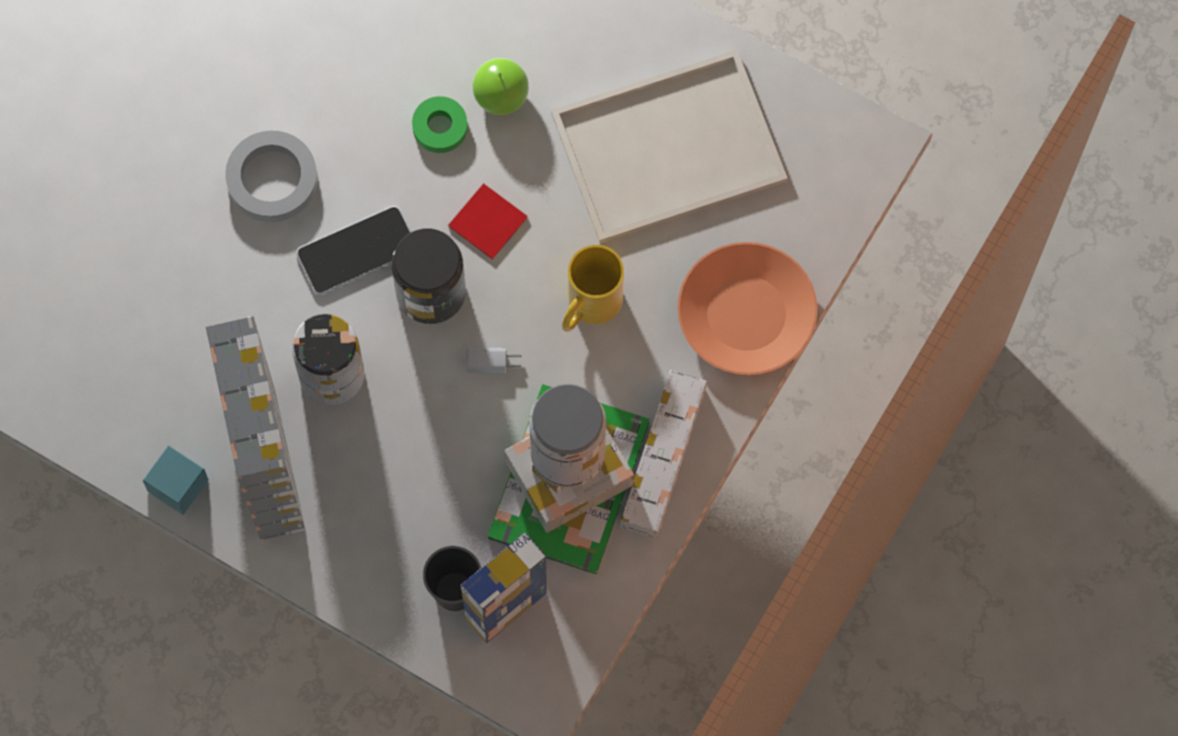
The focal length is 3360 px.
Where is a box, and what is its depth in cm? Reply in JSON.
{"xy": [504, 588], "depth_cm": 388.4}
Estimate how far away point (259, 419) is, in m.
3.83
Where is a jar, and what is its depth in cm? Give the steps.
Position in the image: (567, 435)
Edge pixels: (530, 435), (605, 435)
Size in the image = 605 - 530 = 75 px
Physical size ~ 8.6 cm
Depth = focal length * physical size / size in the image = 3360 * 8.6 / 75 = 385.3 cm
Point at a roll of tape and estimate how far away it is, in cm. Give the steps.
Position in the image: (257, 148)
Edge pixels: (257, 132), (286, 219)
Size in the image = sqrt((286 - 257)**2 + (219 - 132)**2) = 92 px
Physical size ~ 12.0 cm
Depth = focal length * physical size / size in the image = 3360 * 12.0 / 92 = 438.3 cm
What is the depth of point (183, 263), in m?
4.20
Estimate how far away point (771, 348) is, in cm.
415.8
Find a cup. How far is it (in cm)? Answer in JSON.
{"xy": [449, 575], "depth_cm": 407.4}
